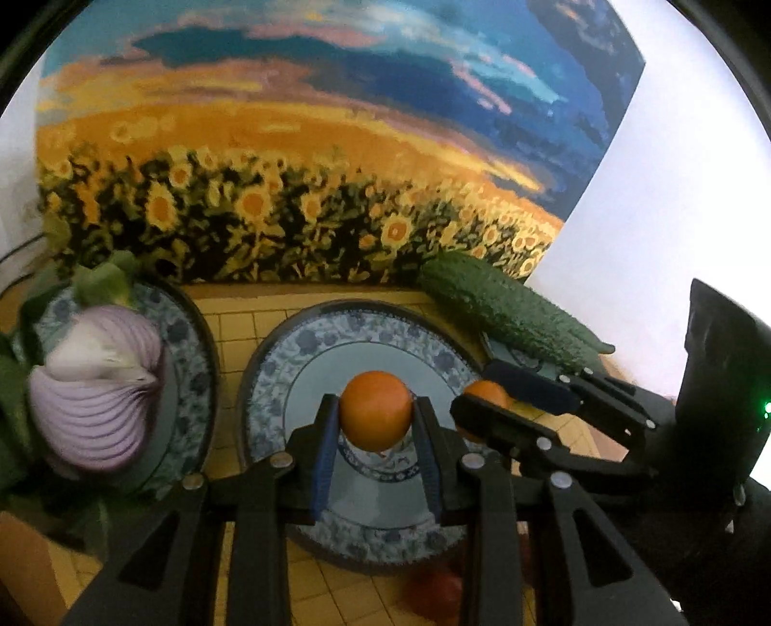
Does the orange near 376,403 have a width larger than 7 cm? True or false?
false
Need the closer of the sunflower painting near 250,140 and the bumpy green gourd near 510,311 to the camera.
sunflower painting
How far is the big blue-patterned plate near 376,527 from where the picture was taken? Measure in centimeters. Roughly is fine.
13
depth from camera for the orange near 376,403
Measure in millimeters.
110
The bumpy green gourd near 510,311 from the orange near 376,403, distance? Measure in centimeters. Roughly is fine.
16
